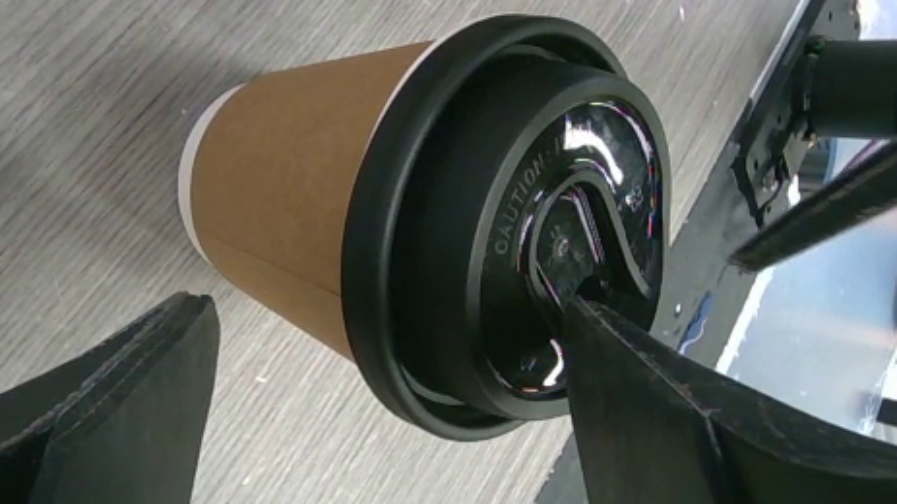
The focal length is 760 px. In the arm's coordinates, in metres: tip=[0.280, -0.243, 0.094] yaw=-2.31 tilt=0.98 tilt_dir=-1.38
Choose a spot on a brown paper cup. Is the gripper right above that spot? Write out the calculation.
Brown paper cup: pixel (278, 146)
Where the gripper would land: (385, 312)
Gap right in the image ≈ -0.006 m
Gap up in the image ≈ 0.031 m
Image right, in the arm's axes = (cos(yaw), sin(yaw)) = (cos(-2.31), sin(-2.31)) = (-0.674, -0.739)
Image up, in the arm's axes = (-sin(yaw), cos(yaw)) = (0.739, -0.674)
Move = gap right × image right + gap up × image up = -0.006 × (-0.674, -0.739) + 0.031 × (0.739, -0.674) = (0.027, -0.016) m
New position = tip + move = (0.280, -0.243) + (0.027, -0.016) = (0.307, -0.259) m
Distance to move = √(0.027² + (-0.016)²) = 0.031 m
Lined up (within 0.02 m)? 0.031 ≥ 0.02, so no
